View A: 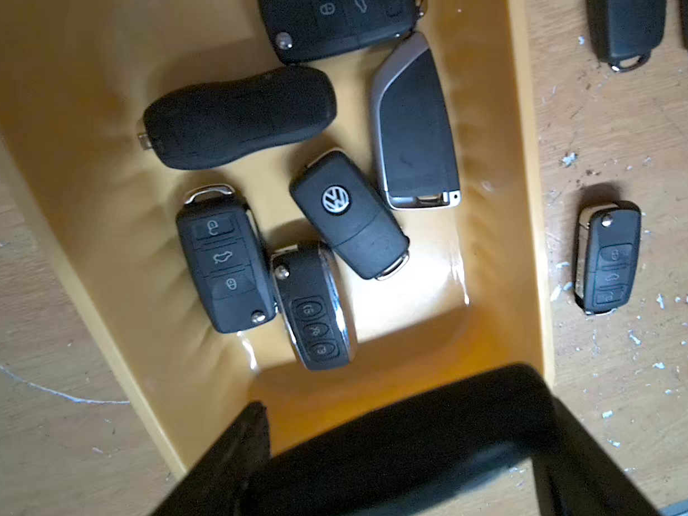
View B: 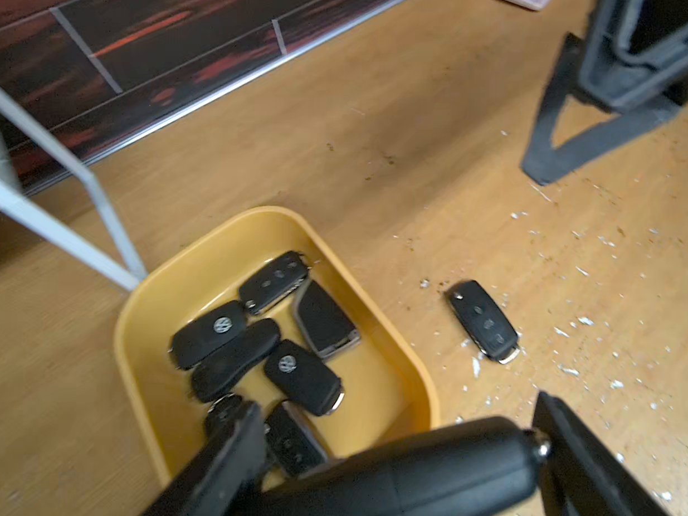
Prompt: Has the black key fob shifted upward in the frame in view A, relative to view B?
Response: yes

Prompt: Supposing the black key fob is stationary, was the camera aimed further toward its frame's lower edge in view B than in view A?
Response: no

